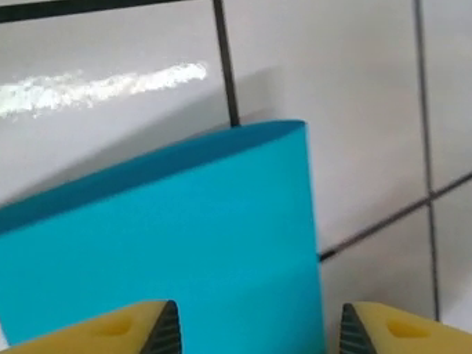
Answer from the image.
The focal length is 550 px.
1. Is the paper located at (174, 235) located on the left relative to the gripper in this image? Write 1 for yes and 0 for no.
1
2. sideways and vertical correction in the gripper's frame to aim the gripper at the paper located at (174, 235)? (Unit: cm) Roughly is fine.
left by 2, down by 2
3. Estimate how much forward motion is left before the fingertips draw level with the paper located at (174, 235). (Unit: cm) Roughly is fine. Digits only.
5
